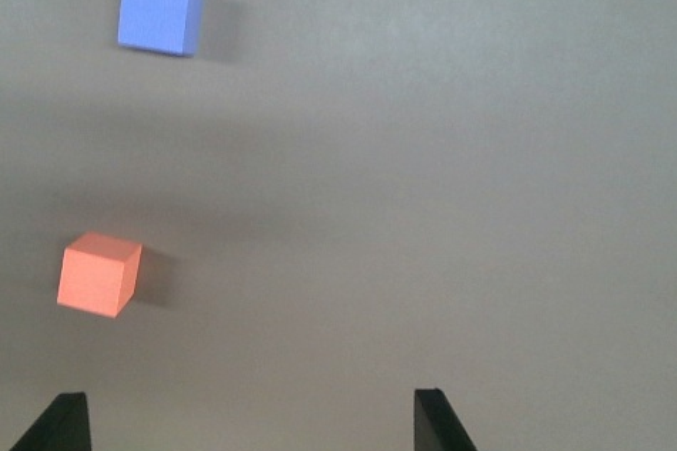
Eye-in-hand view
Turning the picture 90 degrees anticlockwise into portrait, which half would hold the blue block at pixel <160, 10>, the top or bottom?
[a] top
[b] bottom
b
Would it be wrong to say the blue block at pixel <160, 10> is in the right half of the picture?
[a] no
[b] yes
b
Does the right half of the photo contain less or more of the orange block at pixel <100, 261> than the left half?
[a] less
[b] more
a
